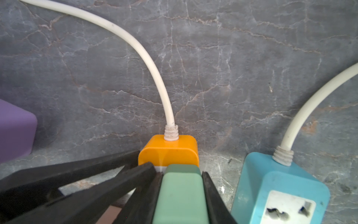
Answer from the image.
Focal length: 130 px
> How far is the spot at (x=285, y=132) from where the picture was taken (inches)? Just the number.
4.7
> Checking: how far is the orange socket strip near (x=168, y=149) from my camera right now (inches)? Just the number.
3.9
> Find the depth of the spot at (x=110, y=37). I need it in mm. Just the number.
127
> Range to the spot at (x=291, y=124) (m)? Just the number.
0.111
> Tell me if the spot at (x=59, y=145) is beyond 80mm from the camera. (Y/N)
Y
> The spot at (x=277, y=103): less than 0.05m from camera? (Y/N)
N
